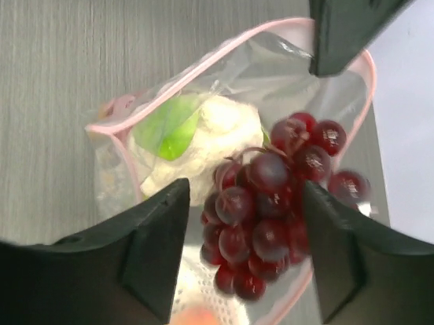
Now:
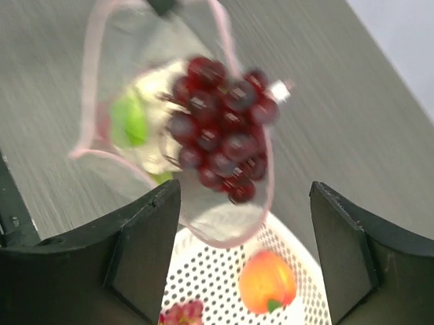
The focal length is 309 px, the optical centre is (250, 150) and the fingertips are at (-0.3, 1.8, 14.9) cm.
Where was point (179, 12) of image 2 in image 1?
[329, 80]
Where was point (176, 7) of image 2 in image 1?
[335, 75]
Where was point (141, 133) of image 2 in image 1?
[177, 149]
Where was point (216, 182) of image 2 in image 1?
[240, 253]
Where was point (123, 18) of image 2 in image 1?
[266, 43]
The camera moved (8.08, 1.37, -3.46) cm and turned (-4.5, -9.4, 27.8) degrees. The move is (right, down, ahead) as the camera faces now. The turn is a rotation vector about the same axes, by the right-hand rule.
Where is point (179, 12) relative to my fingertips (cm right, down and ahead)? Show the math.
Same point in image 1: (329, 80)
Lens distortion: small
Without the rotation = (329, 80) rotated by (4.5, 9.4, -27.8) degrees = (335, 7)
Disparity in x = 335 - 179 = 156 px
Pixels from centre = 335 - 250 = 85 px
Depth = (focal length × move right - pixels from centre × move ahead) / disparity = (309 × 8.08 - 85 × (-3.46)) / 156 = (2496.72 - (-294.1)) / 156 = 2790.82 / 156 = 17.9 cm
Right of the camera = (x - centre x) × depth / focal length = (179 - 250) × 17.9 / 309 = -4.1 cm
Down from the camera = (y - centre y) × depth / focal length = (12 - 150) × 17.9 / 309 = -8.0 cm
From the fingertips = (right, down, depth) - fingertips = (-4.1, -8.0, 17.9) - (-0.3, 1.8, 14.9) = (-3.8, -9.8, 3.0) cm
Would the fingertips close on that exact spot? no
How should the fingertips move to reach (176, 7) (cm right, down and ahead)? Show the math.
Same point in image 1: (335, 75)
Lens distortion: small
Without the rotation = (335, 75) rotated by (4.5, 9.4, -27.8) degrees = (338, -1)
Disparity in x = 338 - 176 = 162 px
Pixels from centre = 338 - 250 = 88 px
Depth = (focal length × move right - pixels from centre × move ahead) / disparity = (309 × 8.08 - 88 × (-3.46)) / 162 = (2496.72 - (-304.48)) / 162 = 2801.2 / 162 = 17.3 cm
Right of the camera = (x - centre x) × depth / focal length = (176 - 250) × 17.3 / 309 = -4.1 cm
Down from the camera = (y - centre y) × depth / focal length = (7 - 150) × 17.3 / 309 = -8.0 cm
From the fingertips = (right, down, depth) - fingertips = (-4.1, -8.0, 17.3) - (-0.3, 1.8, 14.9) = (-3.8, -9.8, 2.4) cm
Would the fingertips close on that exact spot? no
